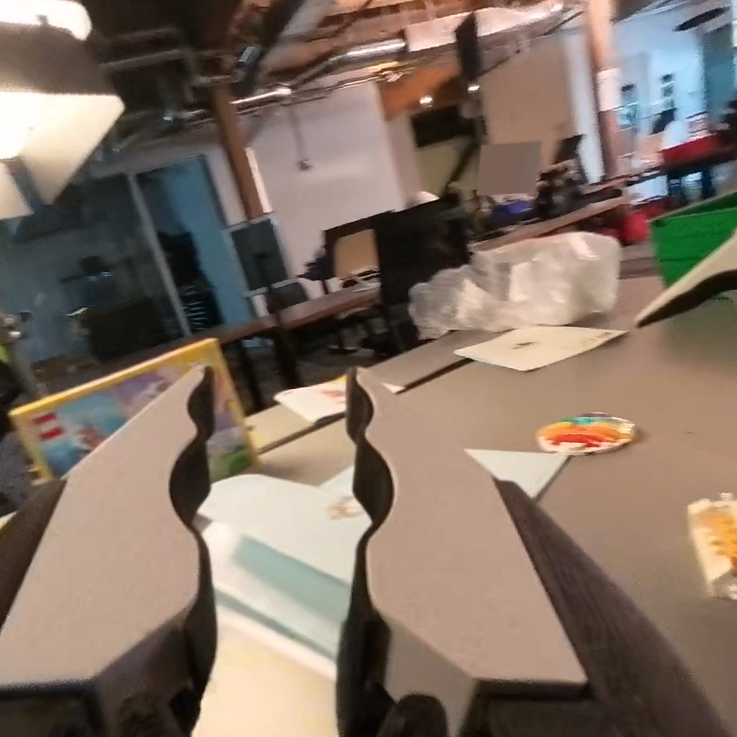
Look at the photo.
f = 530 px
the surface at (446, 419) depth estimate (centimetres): 54.4
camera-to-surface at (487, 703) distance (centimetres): 6.1
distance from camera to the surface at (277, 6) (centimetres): 444.8
